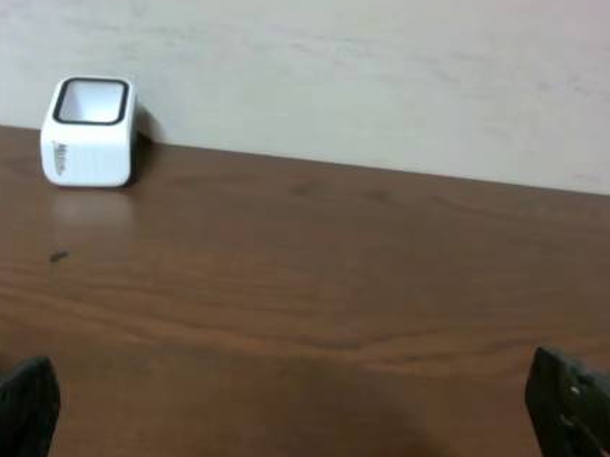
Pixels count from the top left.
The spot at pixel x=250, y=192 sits 20.2 in from the camera.
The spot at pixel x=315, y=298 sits 14.8 in from the camera.
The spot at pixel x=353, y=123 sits 22.4 in from the camera.
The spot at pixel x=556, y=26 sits 19.8 in from the camera.
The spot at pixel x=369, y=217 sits 19.6 in from the camera.
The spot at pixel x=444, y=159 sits 23.1 in from the camera.
